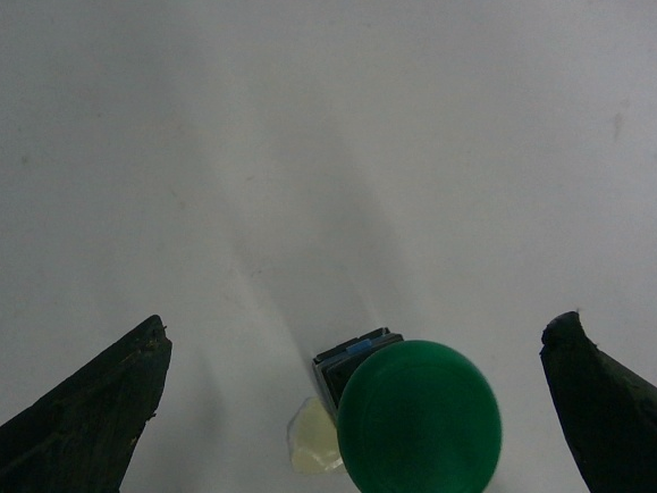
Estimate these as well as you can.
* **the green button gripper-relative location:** 14 mm to the right, 13 mm down, 13 mm back
